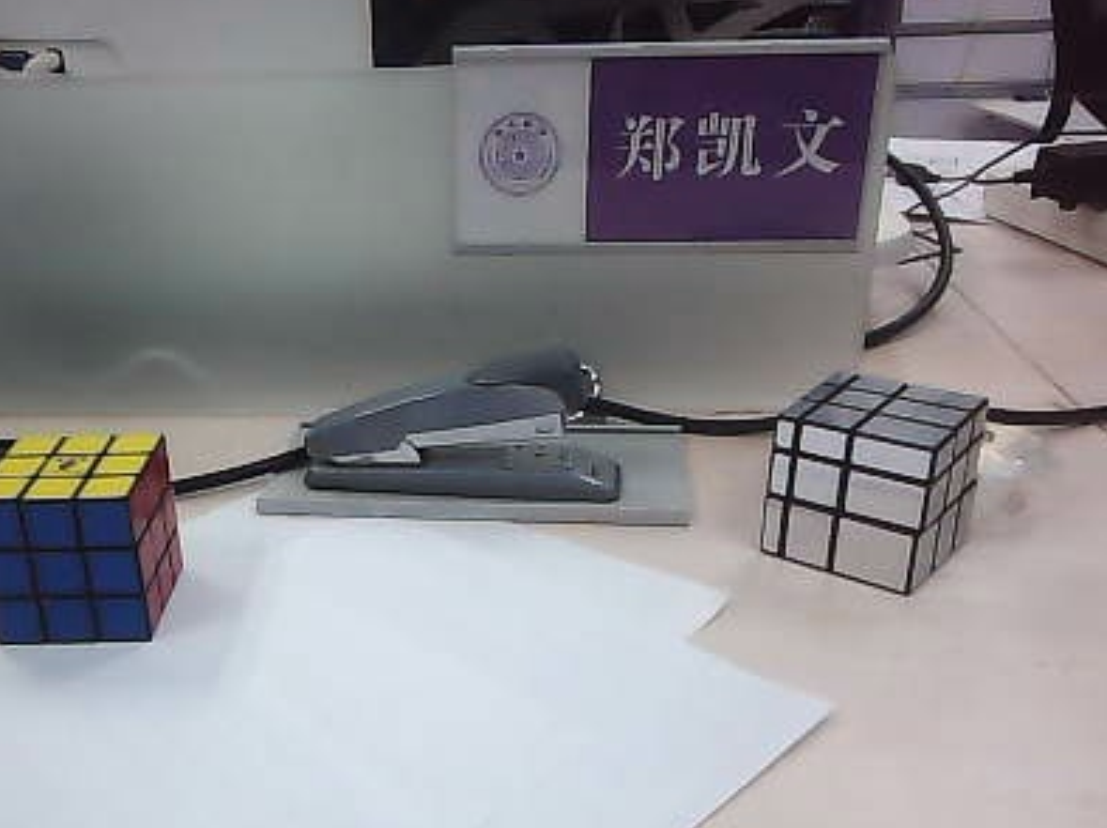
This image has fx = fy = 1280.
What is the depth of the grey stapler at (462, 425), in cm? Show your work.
Physical size ≈ 4.9 cm
Endpoints: (460, 494), (465, 375)
Apparent size = √((465 − 460)² + (494 − 375)²) = 119 px
Depth = focal length × physical size / apparent size = 1280 × 4.9 / 119 = 52.7 cm
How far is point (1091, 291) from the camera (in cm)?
75.4
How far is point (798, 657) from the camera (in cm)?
42.8
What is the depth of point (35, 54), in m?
0.728
